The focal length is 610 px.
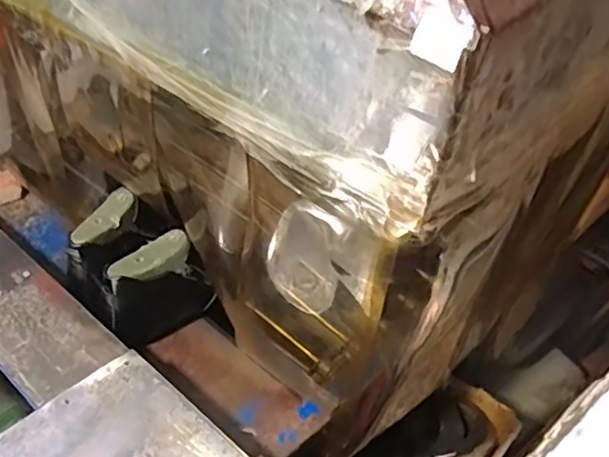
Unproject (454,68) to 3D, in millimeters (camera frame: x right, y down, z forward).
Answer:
(81, -89, 401)

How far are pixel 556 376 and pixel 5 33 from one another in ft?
4.16

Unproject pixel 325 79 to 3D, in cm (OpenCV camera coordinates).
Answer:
(0.9, -10.4, 48.0)

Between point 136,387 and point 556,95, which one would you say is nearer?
point 556,95

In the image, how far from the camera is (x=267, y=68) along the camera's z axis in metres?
0.51

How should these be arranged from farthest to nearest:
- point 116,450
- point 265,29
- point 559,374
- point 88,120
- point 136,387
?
point 559,374 > point 88,120 > point 136,387 > point 116,450 > point 265,29

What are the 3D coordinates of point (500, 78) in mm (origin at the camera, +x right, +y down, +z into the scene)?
(118, -90, 443)

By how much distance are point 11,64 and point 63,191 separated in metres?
0.20

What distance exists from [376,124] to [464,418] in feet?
2.57

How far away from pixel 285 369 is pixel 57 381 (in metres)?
0.29

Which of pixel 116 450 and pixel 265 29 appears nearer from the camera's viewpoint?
pixel 265 29

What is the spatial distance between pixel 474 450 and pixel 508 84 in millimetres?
837

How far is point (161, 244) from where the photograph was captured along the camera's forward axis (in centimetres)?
77.4

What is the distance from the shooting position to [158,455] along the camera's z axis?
0.60 metres

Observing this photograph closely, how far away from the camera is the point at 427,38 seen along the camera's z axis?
40.2cm

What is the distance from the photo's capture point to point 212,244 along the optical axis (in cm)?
74.0

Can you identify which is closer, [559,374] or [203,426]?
[203,426]

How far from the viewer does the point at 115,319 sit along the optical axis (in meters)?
0.76

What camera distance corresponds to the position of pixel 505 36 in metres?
0.41

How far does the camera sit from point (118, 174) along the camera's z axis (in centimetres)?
84.4

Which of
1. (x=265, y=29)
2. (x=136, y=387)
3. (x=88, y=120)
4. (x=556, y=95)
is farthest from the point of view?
(x=88, y=120)

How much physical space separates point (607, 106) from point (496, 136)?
0.732 ft

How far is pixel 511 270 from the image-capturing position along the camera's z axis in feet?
2.51
